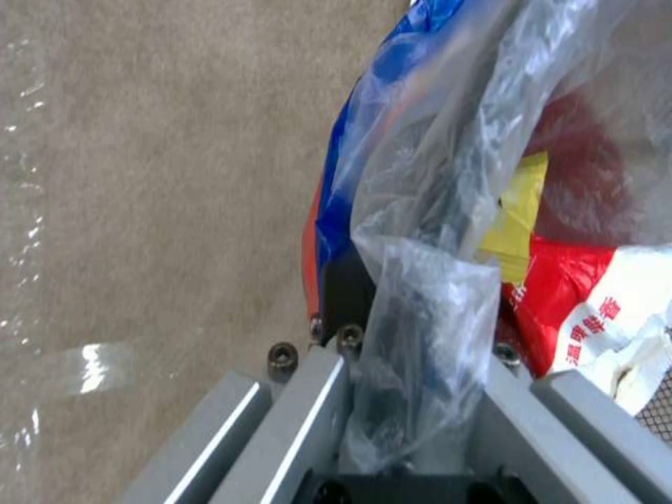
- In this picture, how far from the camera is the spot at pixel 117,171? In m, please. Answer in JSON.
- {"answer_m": 0.451}
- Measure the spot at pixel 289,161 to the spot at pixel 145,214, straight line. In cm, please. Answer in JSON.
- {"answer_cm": 20.0}
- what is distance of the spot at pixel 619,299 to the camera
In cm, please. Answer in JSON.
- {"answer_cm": 19.3}
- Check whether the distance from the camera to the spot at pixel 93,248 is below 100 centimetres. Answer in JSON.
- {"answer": true}
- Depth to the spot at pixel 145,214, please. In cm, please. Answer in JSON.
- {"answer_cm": 45.1}
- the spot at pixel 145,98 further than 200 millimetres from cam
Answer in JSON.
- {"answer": true}
